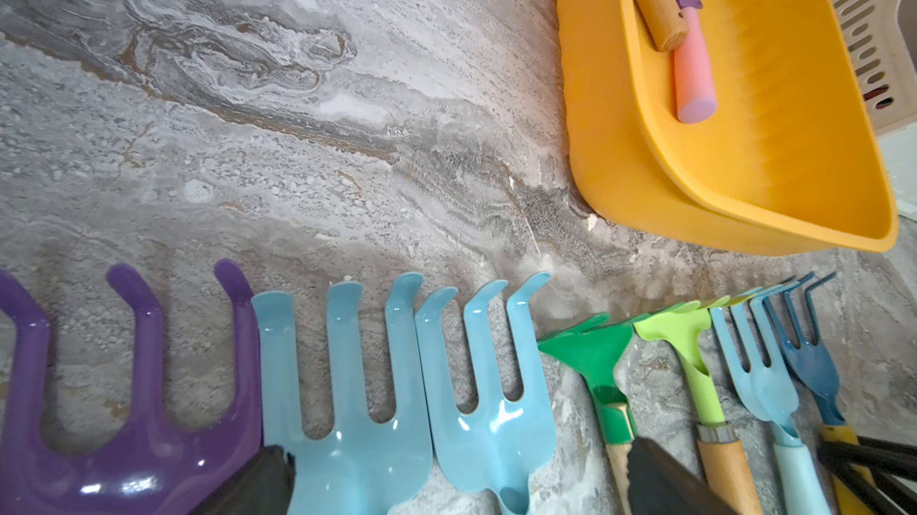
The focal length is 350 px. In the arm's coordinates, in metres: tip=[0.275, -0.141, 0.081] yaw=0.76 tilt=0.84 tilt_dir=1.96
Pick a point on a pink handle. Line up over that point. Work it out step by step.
Pink handle: at (694, 80)
Going straight down, the gripper lands at: (401, 425)
Error right in the picture ≈ 0.210 m
Error up in the picture ≈ 0.218 m
Picture right, in the arm's axes = (cos(yaw), sin(yaw)) = (cos(0.76), sin(0.76)) = (0.725, 0.689)
Picture up, in the arm's axes = (-sin(yaw), cos(yaw)) = (-0.689, 0.725)
Move = error right × picture right + error up × picture up = 0.210 × (0.725, 0.689) + 0.218 × (-0.689, 0.725) = (0.002, 0.303) m
Goal = tip + move = (0.275, -0.141) + (0.002, 0.303) = (0.277, 0.162) m
Distance to move = √(0.002² + 0.303²) = 0.303 m
Lined up to begin with (within 0.02 m)? 0.303 ≥ 0.02, so no
